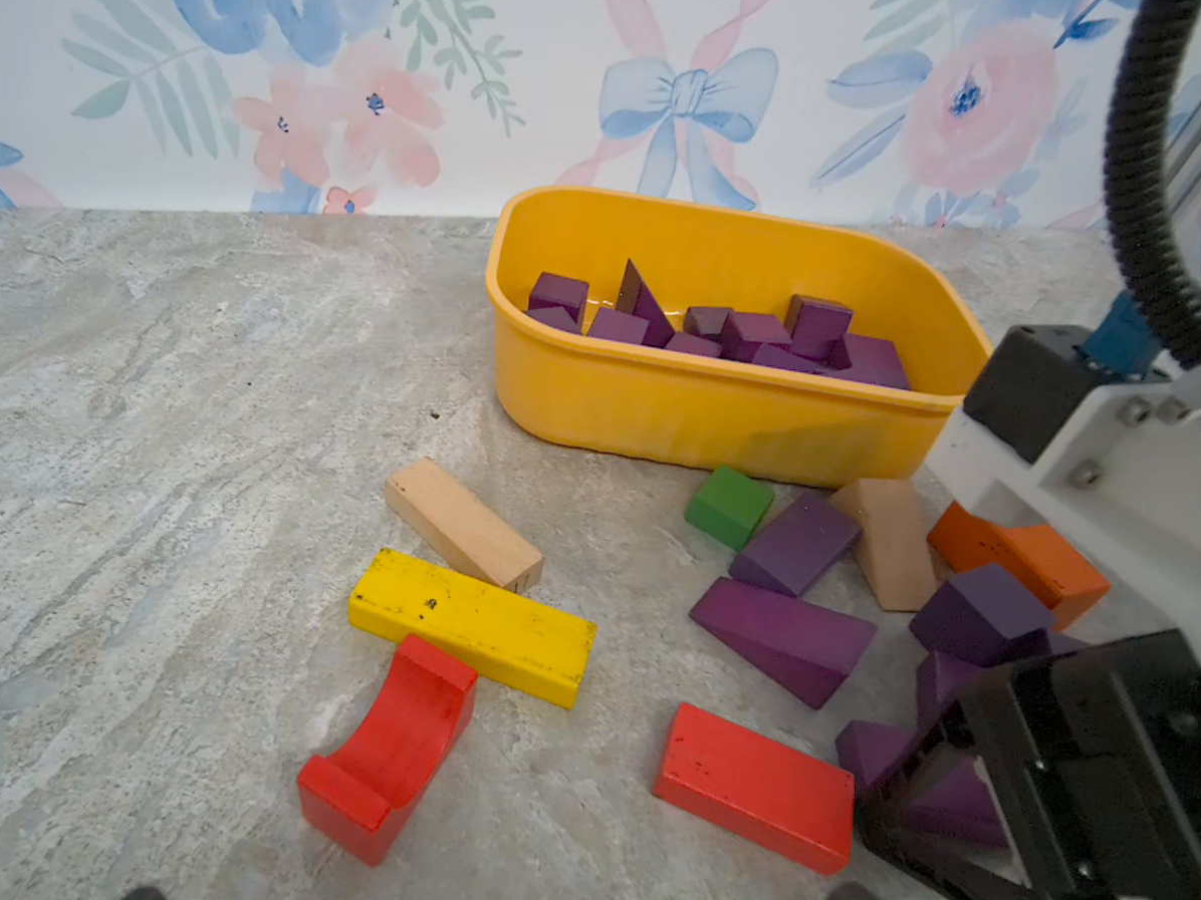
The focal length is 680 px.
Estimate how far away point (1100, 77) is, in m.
0.578
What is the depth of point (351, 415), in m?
0.342
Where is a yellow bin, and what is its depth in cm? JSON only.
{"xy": [591, 394], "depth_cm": 31.0}
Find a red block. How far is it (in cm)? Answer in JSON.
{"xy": [746, 783], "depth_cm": 22.1}
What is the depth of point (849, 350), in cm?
37.3
